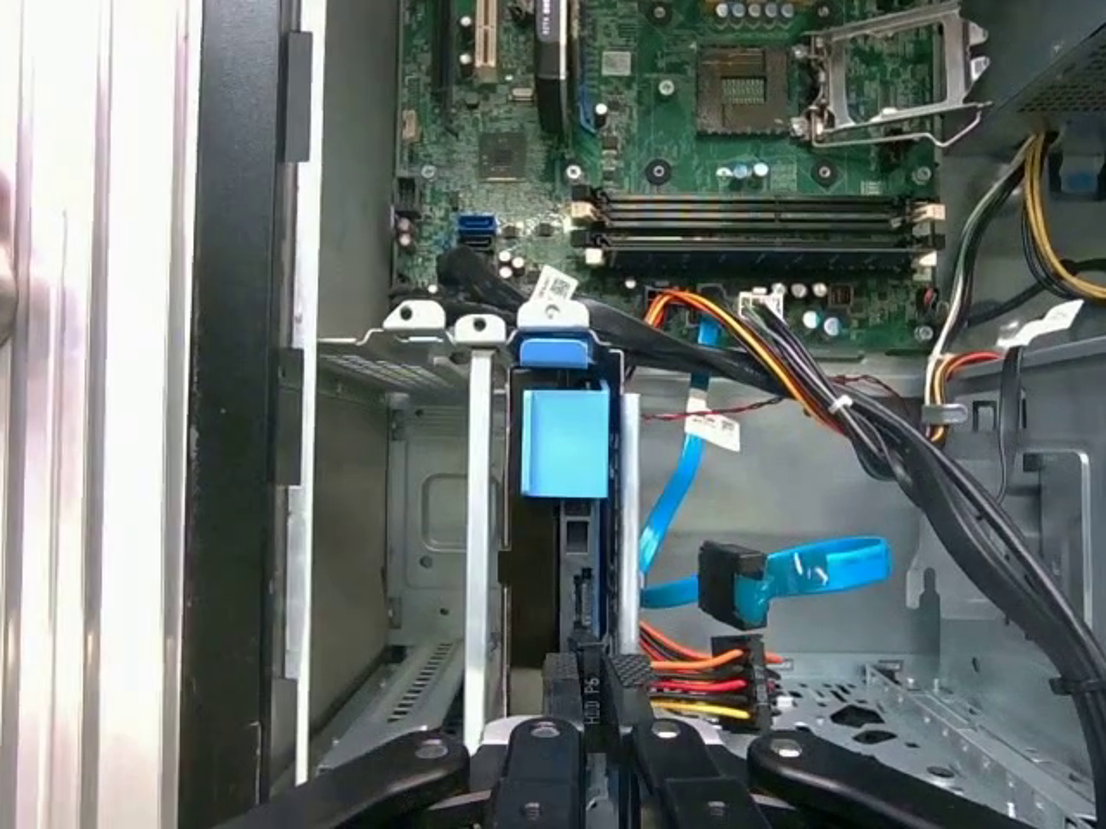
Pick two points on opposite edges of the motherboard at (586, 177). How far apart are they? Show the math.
True size ≈ 24.0 cm
Edge pixels: (398, 177), (935, 177)
Apparent size = 935 - 398 = 537 px
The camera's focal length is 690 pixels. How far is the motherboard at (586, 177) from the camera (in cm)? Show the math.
Depth = focal length × true size / apparent size = 690 × 24.0 / 537 = 30.8 cm
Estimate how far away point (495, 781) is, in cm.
10.3
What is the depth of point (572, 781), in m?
0.097
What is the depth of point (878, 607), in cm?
31.7
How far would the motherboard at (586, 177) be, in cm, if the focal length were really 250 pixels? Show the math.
Depth = focal length × true size / apparent size = 250 × 24.0 / 537 = 11.2 cm
